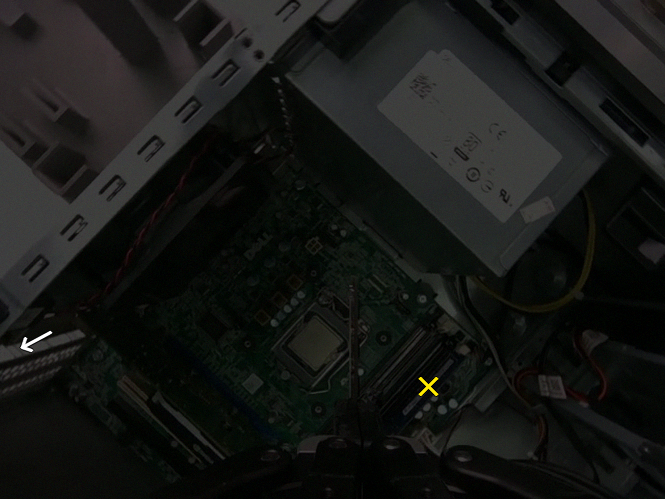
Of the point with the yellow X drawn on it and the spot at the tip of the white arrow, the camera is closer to the spot at the tip of the white arrow.
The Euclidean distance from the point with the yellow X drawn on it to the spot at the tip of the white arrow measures 264 mm.
